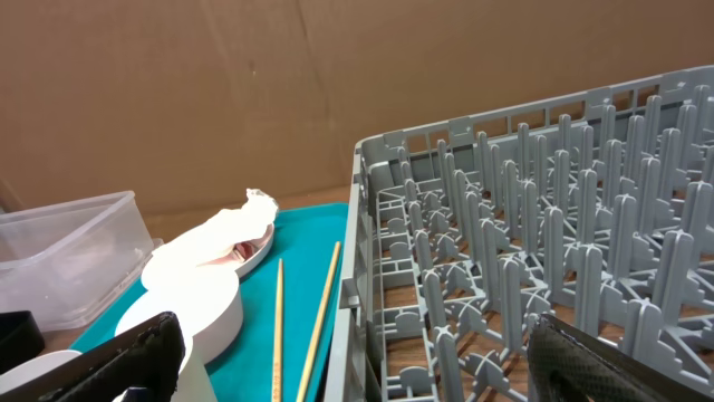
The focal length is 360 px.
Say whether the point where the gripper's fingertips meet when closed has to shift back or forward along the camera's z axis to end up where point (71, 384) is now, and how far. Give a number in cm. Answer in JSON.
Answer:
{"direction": "back", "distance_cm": 3.5}

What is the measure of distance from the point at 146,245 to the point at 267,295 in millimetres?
280

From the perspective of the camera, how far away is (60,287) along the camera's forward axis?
0.433 metres

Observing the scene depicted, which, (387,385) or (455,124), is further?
(455,124)

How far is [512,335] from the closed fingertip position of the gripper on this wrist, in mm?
216

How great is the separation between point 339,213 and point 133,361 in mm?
476

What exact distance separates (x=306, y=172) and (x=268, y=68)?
7.35 inches

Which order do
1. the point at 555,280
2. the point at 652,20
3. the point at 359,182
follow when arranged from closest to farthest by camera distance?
the point at 555,280 < the point at 359,182 < the point at 652,20

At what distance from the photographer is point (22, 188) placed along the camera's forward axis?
0.791 meters

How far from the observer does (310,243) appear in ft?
1.627

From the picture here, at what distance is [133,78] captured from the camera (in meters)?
0.622

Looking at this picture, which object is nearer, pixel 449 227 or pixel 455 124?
pixel 449 227

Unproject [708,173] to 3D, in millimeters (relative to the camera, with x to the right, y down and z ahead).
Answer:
(375, -27, 379)

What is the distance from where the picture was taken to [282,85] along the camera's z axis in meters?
0.588

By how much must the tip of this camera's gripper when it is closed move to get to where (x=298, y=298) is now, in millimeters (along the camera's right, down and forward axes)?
(-60, 74, 304)

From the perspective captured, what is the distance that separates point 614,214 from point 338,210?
1.156 ft

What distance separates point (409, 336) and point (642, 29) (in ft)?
1.699

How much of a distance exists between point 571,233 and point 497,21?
31.6 cm

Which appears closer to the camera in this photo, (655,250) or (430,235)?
(655,250)

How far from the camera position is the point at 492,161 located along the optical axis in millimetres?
465

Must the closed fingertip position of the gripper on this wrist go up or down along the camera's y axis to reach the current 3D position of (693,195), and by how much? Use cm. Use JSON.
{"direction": "up", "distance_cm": 3.7}

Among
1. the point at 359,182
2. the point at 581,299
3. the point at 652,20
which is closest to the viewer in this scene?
the point at 581,299

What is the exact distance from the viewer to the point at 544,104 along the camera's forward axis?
500 mm

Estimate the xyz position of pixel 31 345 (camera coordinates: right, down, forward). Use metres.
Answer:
(-0.371, 0.169, 0.414)

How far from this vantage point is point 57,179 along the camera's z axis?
76.3 centimetres

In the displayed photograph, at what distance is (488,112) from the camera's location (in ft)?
1.685

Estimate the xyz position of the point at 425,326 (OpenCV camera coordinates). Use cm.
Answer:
(6.1, 10.8, 30.8)
